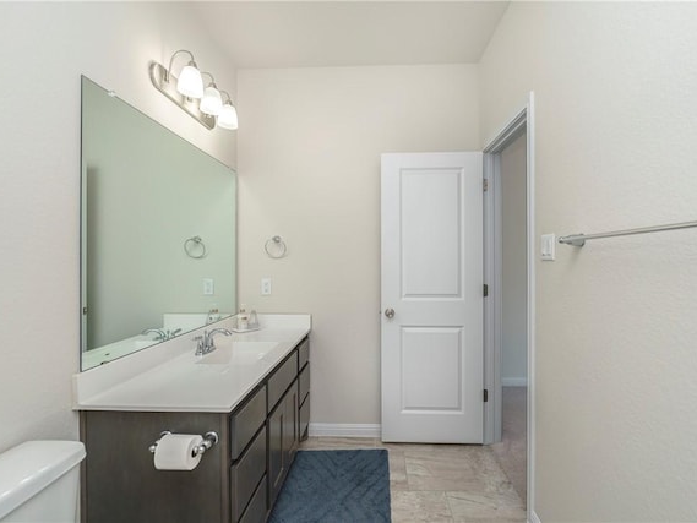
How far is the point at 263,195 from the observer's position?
8.23 feet

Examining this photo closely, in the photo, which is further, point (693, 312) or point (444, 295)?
point (444, 295)

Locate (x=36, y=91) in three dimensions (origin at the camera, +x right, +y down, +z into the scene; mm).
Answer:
(-957, -523, 1031)

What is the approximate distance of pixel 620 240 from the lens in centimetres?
98

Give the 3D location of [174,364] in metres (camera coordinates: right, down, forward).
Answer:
(-0.84, 0.50, 1.61)

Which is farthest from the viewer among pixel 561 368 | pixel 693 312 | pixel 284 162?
pixel 284 162

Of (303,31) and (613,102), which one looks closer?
(613,102)

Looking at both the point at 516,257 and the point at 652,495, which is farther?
the point at 516,257

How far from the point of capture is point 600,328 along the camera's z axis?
3.52ft

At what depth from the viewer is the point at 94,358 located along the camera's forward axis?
48.8 inches

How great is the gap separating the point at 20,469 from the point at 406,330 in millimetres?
1913

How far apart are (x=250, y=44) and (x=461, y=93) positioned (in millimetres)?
1522

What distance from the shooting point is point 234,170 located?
248 cm

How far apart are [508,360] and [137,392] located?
10.8 ft

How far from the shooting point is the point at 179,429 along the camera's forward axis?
3.78 feet

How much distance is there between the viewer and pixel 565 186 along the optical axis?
1.28 m

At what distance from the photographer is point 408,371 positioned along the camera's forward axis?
2.31 meters

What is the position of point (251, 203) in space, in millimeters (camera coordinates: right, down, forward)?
(-731, -439, 2510)

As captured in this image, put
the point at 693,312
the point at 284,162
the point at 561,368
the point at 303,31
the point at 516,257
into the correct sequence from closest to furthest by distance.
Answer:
the point at 693,312 < the point at 561,368 < the point at 303,31 < the point at 284,162 < the point at 516,257

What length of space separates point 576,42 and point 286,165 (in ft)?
6.09

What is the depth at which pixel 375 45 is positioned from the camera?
221 centimetres

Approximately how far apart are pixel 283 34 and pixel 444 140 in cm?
130

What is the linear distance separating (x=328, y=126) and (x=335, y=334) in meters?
1.57
